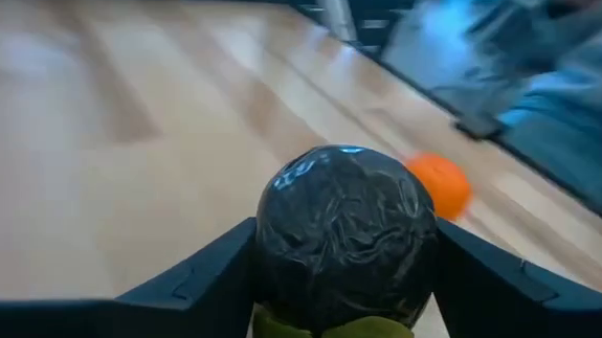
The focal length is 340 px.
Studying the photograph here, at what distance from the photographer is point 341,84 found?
0.287 meters

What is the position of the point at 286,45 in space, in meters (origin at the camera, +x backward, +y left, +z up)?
(-0.325, 0.014, 0.117)

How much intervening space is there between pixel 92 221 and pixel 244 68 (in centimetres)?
16.9

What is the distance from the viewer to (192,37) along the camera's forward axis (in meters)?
0.287

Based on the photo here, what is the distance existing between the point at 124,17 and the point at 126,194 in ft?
0.678

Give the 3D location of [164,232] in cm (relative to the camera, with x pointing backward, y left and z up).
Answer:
(-13.5, 5.4, -2.5)

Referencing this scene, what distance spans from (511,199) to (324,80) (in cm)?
16.6

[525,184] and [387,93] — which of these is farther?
[387,93]

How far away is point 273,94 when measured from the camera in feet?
0.800

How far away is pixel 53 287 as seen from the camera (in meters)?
0.111

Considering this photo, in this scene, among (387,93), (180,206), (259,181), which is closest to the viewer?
(180,206)

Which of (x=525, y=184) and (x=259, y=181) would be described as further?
(x=525, y=184)

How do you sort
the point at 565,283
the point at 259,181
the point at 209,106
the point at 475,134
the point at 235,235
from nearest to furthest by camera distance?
1. the point at 565,283
2. the point at 235,235
3. the point at 259,181
4. the point at 209,106
5. the point at 475,134

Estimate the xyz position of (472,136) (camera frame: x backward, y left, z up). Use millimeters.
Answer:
(-267, -138, 26)

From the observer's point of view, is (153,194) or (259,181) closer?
(153,194)

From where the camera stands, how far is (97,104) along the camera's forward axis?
0.189 meters

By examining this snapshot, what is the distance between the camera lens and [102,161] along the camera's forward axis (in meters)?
0.157

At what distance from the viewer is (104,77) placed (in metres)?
0.209

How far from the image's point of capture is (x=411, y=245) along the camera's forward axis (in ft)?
0.264

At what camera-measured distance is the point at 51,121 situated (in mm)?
169

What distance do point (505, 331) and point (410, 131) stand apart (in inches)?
7.92

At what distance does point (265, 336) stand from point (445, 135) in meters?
0.222

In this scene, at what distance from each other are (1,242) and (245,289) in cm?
9.5
